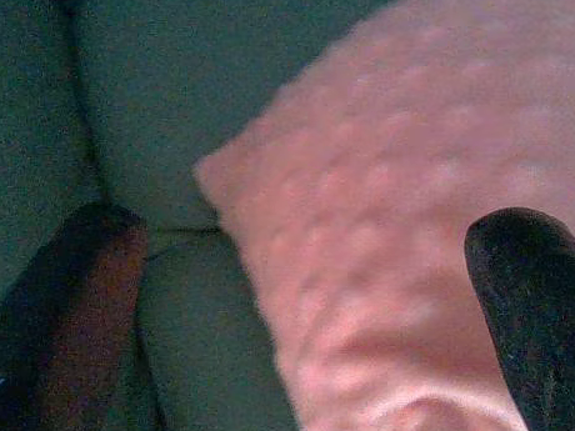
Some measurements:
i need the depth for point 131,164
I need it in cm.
Approximately 33.7 cm.
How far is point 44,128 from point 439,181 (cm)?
Approximately 27.5 cm.
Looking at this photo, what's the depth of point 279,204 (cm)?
Approximately 19.9 cm.
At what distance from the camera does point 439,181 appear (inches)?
Approximately 5.7 in.
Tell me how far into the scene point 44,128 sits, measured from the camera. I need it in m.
Approximately 0.326 m.
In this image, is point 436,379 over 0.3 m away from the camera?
No.
